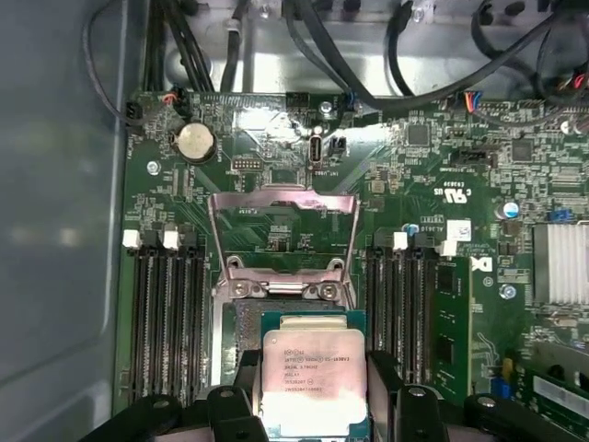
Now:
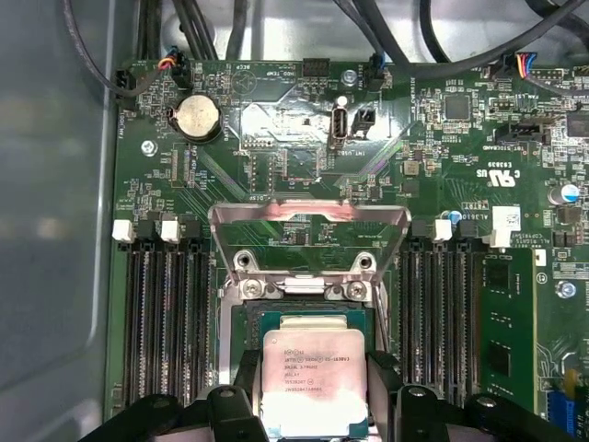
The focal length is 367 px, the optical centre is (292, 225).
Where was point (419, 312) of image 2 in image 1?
[382, 310]
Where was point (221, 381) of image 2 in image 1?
[213, 368]
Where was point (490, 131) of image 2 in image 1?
[446, 155]
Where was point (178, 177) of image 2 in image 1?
[178, 192]
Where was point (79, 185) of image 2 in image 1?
[95, 201]
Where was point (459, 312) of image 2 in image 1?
[416, 310]
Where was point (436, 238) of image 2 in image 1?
[394, 247]
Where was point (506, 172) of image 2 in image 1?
[459, 191]
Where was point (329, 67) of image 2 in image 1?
[308, 99]
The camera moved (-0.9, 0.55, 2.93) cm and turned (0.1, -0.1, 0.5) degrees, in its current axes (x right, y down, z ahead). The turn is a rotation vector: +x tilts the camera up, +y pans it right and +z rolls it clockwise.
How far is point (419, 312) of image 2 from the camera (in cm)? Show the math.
Match in image 1: (382, 310)
Lens distortion: small
Corrected for the turn = (382, 310) rotated by (-0.1, 0.1, -0.5) degrees = (383, 310)
Parallax in x = 383 − 419 = -36 px
Pixels from centre = 383 − 292 = 91 px
Depth = (focal length × move right − pixels from centre × move ahead) ÷ parallax = (367 × (-0.9) − 91 × 2.93) ÷ (-36) = (-330.3 − 266.63) ÷ (-36) = -596.93 ÷ (-36) = 16.6 cm
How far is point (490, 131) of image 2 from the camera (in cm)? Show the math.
Match in image 1: (446, 155)
Lens distortion: small
Corrected for the turn = (446, 155) rotated by (-0.1, 0.1, -0.5) degrees = (446, 154)
Parallax in x = 446 − 490 = -44 px
Pixels from centre = 446 − 292 = 154 px
Depth = (focal length × move right − pixels from centre × move ahead) ÷ parallax = (367 × (-0.9) − 154 × 2.93) ÷ (-44) = (-330.3 − 451.22) ÷ (-44) = -781.52 ÷ (-44) = 17.8 cm
